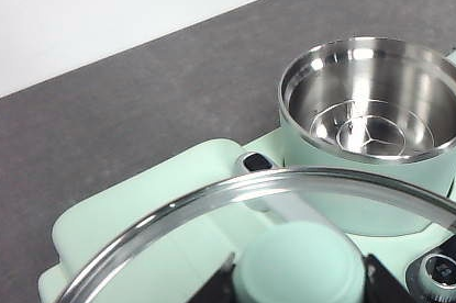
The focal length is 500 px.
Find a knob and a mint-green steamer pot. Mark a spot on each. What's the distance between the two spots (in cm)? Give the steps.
Knob: at (441, 275), depth ≈ 35.5 cm
Mint-green steamer pot: at (382, 105), depth ≈ 46.0 cm
Offset across the image ≈ 13.3 cm
Depth offset = 46.0 − 35.5 = 10.5 cm
Total distance = √(offset across the image² + depth offset²) = √(13.3² + 10.5²) = 16.9 cm
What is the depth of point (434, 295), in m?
0.352
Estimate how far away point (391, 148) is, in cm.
43.4
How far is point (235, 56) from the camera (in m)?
0.685
